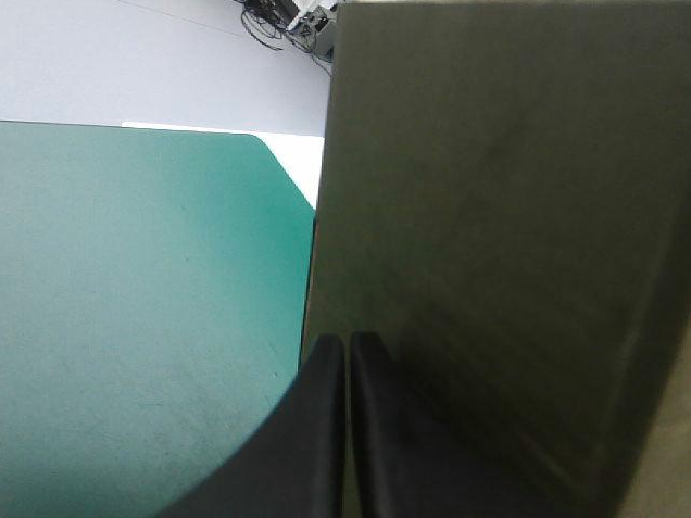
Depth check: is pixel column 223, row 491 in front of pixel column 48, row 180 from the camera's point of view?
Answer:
Yes.
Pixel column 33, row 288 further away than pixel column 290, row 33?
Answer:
No.
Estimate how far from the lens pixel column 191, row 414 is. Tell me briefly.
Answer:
488 millimetres, roughly.
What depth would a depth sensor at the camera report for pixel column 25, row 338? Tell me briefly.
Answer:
About 425 millimetres.
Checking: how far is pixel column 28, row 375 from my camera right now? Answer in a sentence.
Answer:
It's 411 millimetres away.
